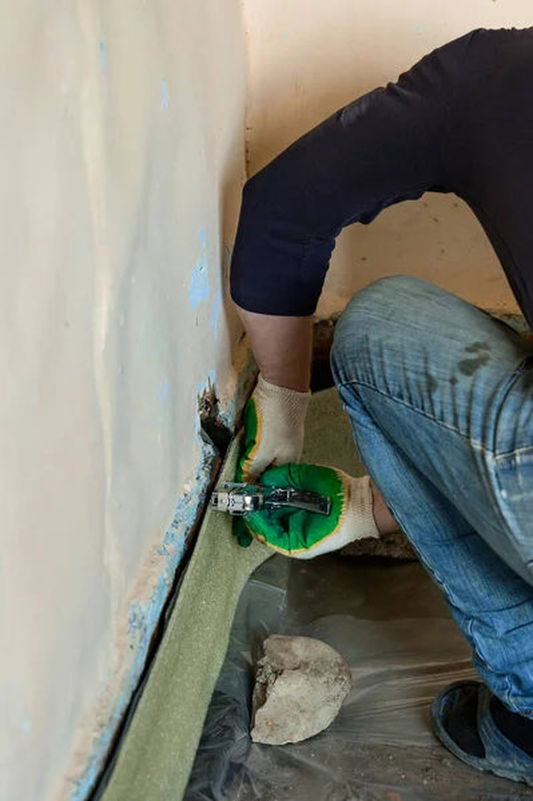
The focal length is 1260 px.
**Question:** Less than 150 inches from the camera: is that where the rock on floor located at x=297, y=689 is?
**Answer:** yes

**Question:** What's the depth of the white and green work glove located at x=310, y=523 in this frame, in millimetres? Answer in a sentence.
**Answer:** The distance between the lens and the white and green work glove located at x=310, y=523 is 1596 millimetres.

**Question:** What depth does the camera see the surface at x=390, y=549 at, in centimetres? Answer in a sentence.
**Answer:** The camera is separated from the surface at x=390, y=549 by 190.5 centimetres.

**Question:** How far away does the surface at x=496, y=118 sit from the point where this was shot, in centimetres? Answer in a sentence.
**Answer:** Along the camera's viewing axis, the surface at x=496, y=118 is 131.9 centimetres out.

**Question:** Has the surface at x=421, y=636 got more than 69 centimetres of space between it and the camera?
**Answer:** yes

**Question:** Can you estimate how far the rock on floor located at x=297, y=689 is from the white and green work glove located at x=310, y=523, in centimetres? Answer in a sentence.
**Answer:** Measured in 3D, the distance from the white and green work glove located at x=310, y=523 to the rock on floor located at x=297, y=689 is 20.6 centimetres.

